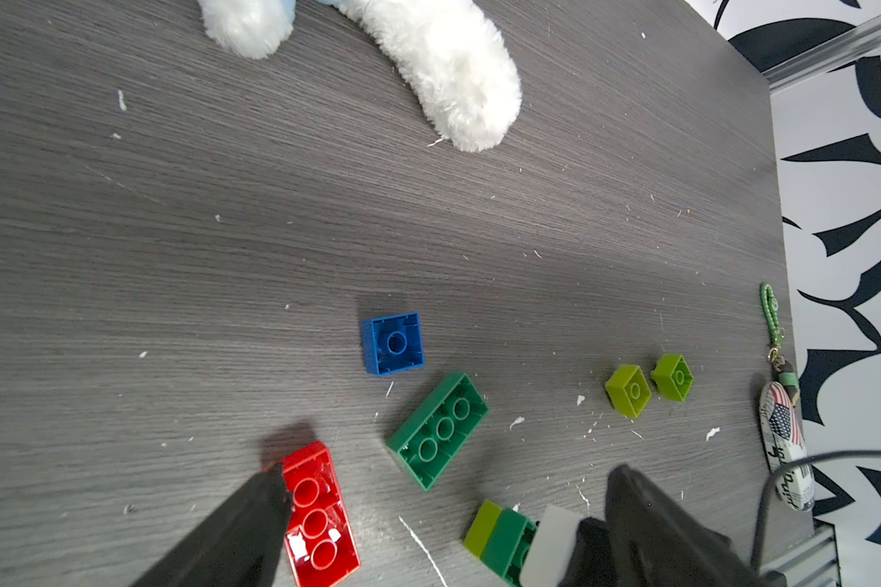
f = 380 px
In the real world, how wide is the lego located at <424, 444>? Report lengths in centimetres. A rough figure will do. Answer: approx. 4 centimetres
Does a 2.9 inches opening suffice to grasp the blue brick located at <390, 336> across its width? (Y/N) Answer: Y
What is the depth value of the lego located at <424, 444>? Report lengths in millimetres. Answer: approx. 237 millimetres
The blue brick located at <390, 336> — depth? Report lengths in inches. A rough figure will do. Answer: approx. 9 inches
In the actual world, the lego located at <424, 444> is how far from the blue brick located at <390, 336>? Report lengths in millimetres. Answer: approx. 69 millimetres
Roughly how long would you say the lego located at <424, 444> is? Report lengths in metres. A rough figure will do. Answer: approx. 0.06 metres
